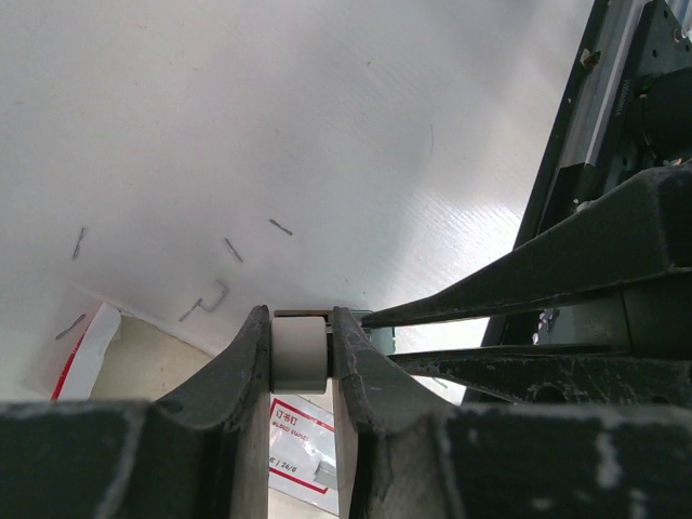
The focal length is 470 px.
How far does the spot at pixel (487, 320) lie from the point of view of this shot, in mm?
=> 279 mm.
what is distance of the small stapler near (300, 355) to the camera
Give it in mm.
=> 123 mm.
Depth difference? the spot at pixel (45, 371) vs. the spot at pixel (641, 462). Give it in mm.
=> 121 mm.
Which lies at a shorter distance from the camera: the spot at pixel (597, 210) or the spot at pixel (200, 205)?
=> The spot at pixel (597, 210).
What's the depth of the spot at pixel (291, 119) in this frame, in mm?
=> 211 mm.
